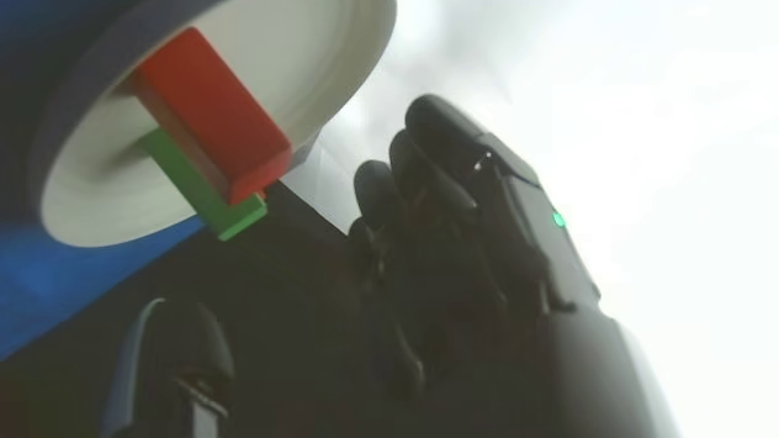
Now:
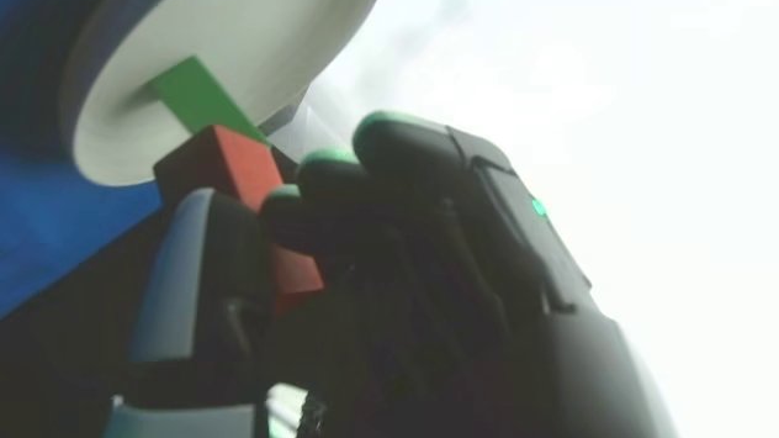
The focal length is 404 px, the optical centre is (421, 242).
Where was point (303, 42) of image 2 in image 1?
[309, 92]
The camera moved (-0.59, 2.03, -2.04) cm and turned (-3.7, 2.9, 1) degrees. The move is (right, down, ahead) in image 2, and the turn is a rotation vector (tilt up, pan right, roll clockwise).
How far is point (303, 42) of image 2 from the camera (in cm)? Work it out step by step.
In image 1: (309, 92)
Lens distortion: small
With the camera's turn undone = (309, 92) rotated by (3.7, -2.9, -1) degrees = (280, 61)
Parallax in x = 280 - 303 = -23 px
Pixels from centre = 280 - 421 = -141 px
Depth = (focal length * move right - pixels from centre * move ahead) / parallax = (404 * (-0.59) - (-141) * (-2.04)) / (-23) = (-238.36 - 287.64) / (-23) = -526 / (-23) = 22.9 cm
